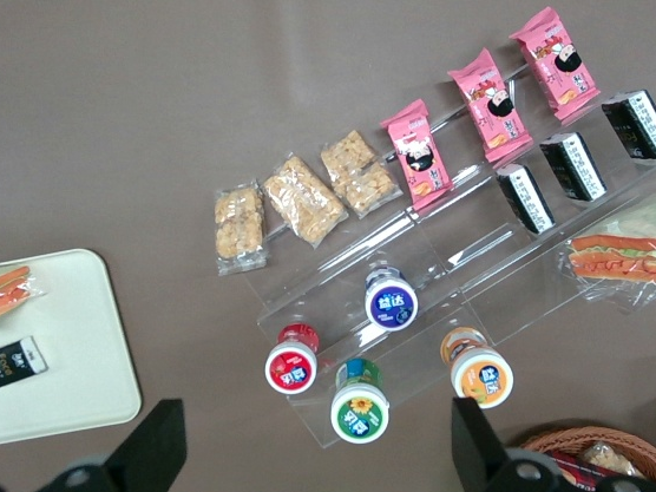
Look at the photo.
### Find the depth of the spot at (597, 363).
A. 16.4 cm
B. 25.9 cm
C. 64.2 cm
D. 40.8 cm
C

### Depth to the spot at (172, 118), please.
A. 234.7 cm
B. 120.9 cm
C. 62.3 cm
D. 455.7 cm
C

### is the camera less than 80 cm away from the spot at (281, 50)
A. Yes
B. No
A

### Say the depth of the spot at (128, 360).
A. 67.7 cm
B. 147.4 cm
A

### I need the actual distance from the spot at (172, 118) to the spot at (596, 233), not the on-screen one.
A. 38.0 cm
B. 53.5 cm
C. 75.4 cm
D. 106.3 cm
B

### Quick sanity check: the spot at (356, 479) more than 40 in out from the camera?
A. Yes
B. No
B

